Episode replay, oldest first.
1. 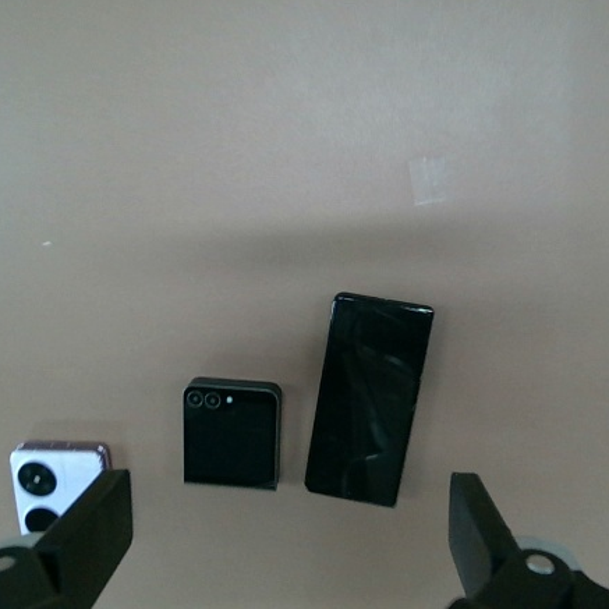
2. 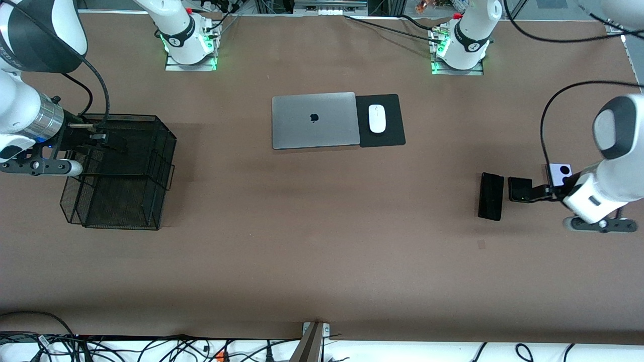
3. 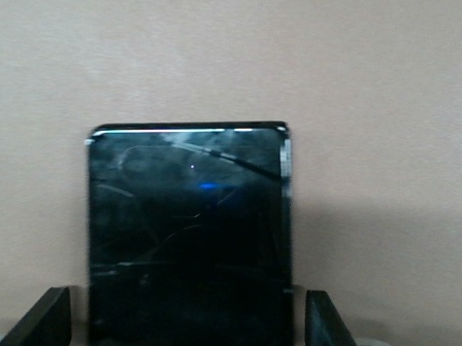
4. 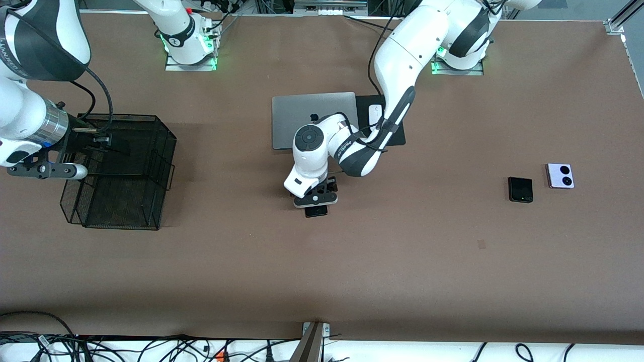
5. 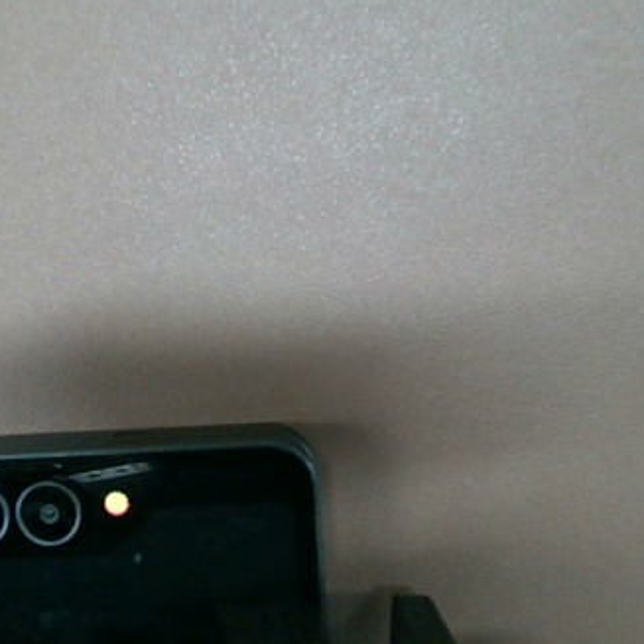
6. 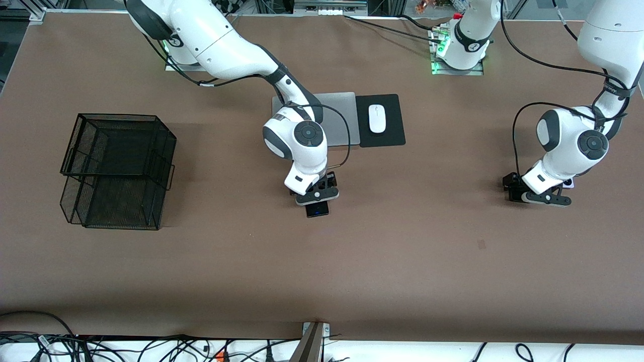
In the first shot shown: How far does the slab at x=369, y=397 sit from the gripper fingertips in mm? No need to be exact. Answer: 231mm
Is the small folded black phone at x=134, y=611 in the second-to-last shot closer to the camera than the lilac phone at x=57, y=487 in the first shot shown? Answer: yep
